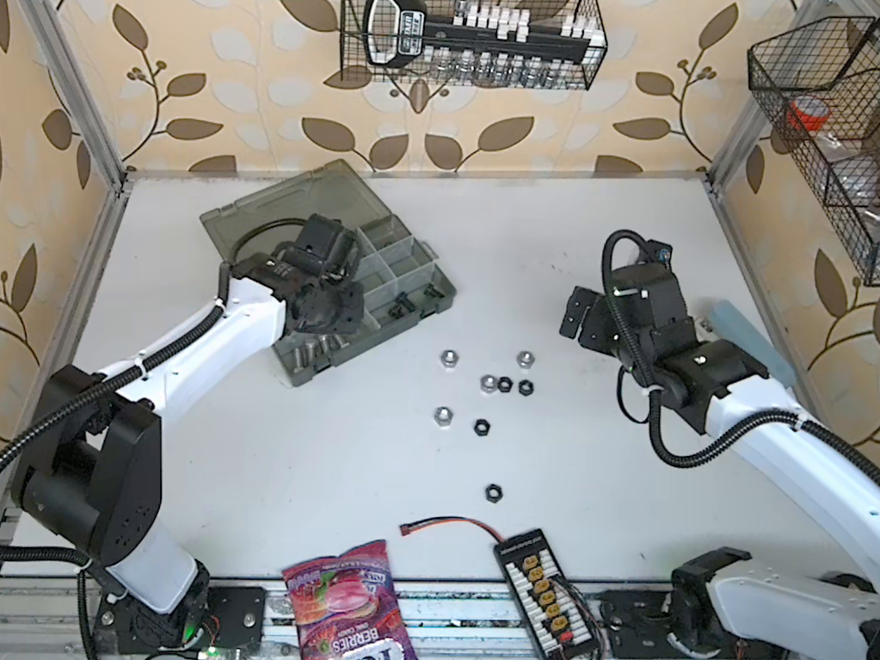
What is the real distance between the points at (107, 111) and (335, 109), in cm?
41.9
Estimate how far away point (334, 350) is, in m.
0.98
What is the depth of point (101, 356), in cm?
99.5
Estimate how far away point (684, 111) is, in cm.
115.1
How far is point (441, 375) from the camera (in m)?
0.97
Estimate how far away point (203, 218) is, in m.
1.16
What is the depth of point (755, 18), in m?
1.00
